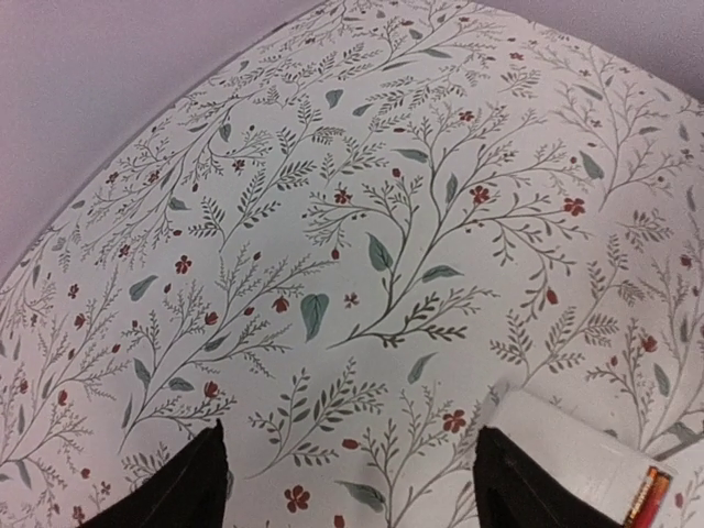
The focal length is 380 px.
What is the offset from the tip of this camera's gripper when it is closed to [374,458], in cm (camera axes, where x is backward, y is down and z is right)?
(-10.4, 6.4, 1.4)

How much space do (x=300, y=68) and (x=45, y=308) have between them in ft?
1.284

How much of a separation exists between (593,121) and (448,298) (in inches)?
9.05

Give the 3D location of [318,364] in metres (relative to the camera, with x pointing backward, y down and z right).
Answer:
(-0.232, 0.067, -0.020)

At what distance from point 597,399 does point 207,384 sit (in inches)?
10.07

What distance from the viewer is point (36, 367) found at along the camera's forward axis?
0.273 metres

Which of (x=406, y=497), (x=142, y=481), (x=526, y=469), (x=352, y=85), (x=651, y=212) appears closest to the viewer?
(x=526, y=469)

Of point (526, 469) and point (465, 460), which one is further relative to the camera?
point (465, 460)

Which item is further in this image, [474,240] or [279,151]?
[279,151]

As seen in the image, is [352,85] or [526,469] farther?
[352,85]

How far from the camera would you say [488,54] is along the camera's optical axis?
1.157 feet

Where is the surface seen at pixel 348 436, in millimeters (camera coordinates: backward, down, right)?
(-207, 105, -1)

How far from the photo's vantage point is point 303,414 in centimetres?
21.8

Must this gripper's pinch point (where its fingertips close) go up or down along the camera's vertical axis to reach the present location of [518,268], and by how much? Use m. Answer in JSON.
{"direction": "up", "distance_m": 0.046}

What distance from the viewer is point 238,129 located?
362 millimetres

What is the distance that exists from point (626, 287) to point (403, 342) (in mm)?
162

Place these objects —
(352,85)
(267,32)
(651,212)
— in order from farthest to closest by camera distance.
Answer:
(267,32), (352,85), (651,212)

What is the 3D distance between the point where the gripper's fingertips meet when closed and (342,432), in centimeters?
12.6

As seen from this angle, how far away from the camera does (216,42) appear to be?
1.435 ft

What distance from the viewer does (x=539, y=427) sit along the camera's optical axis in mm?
172

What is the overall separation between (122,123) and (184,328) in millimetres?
320

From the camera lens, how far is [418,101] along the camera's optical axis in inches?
13.02

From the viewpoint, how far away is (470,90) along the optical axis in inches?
12.86

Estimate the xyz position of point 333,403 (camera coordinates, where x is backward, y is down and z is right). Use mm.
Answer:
(-218, 88, -10)

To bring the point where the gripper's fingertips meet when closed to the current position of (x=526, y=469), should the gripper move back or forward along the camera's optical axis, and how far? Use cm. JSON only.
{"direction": "back", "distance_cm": 2.5}

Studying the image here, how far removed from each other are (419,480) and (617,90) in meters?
0.403

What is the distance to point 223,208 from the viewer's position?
312mm
